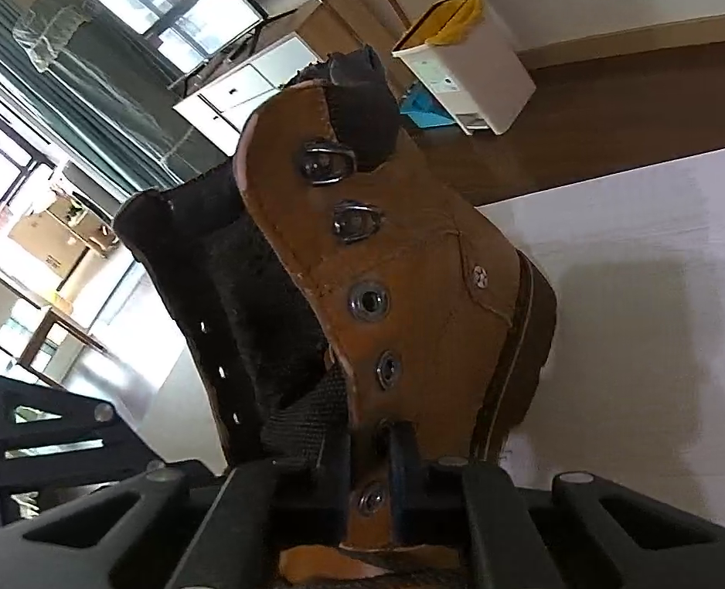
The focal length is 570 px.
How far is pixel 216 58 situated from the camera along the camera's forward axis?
8.184 feet

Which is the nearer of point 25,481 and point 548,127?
point 25,481

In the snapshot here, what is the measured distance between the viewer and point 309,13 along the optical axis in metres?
1.801

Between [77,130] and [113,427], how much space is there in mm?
3465

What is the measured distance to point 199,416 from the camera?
0.476 m

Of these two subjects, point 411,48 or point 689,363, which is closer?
point 689,363

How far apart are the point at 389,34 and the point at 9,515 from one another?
2.042m

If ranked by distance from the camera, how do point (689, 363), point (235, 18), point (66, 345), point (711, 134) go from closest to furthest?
point (689, 363) < point (711, 134) < point (235, 18) < point (66, 345)

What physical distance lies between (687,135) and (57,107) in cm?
324.5

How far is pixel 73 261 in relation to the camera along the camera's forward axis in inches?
175.48

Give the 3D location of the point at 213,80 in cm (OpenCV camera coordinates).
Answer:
(-64.9, -93.6, 234.6)

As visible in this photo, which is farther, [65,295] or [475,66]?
[65,295]

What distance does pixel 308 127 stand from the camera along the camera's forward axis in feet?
0.434

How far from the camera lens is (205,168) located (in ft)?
10.893

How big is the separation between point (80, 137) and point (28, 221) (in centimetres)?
154.6

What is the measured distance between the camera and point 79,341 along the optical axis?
327.9 centimetres

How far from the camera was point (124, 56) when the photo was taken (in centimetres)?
291.7

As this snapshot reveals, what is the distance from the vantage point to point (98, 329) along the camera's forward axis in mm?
3470

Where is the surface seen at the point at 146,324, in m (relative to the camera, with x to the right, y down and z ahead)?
(-1.135, 0.156, 2.893)

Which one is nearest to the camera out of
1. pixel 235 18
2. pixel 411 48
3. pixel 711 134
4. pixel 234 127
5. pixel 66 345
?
pixel 711 134

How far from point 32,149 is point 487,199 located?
13.301 ft

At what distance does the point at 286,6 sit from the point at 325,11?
378 mm

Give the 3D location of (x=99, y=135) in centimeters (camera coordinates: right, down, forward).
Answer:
(-160.1, -96.8, 316.9)
